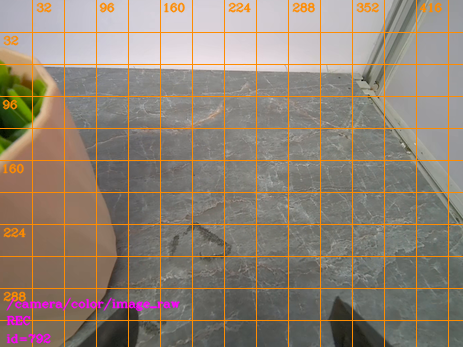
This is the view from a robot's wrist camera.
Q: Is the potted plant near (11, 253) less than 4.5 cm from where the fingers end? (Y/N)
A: N
